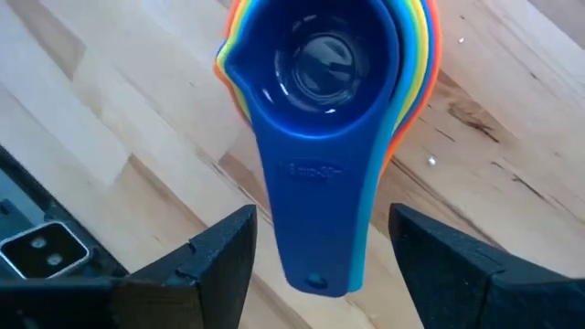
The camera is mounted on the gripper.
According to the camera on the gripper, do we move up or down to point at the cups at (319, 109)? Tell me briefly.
Up from the camera's view.
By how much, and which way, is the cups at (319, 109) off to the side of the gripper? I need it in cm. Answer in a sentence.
That's 0.3 centimeters to the left.
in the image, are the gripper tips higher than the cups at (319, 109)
No.
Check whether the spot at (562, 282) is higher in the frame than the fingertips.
No.
